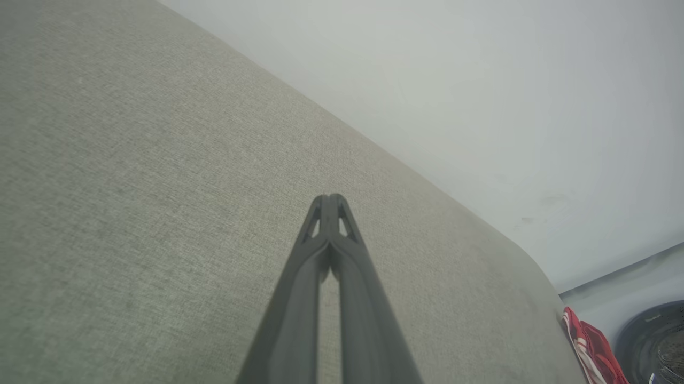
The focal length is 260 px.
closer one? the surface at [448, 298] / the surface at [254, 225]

the surface at [254, 225]

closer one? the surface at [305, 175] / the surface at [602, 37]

the surface at [305, 175]

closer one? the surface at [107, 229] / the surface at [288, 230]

the surface at [107, 229]

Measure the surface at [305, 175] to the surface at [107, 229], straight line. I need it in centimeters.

17 cm

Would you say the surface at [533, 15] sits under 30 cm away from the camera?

no

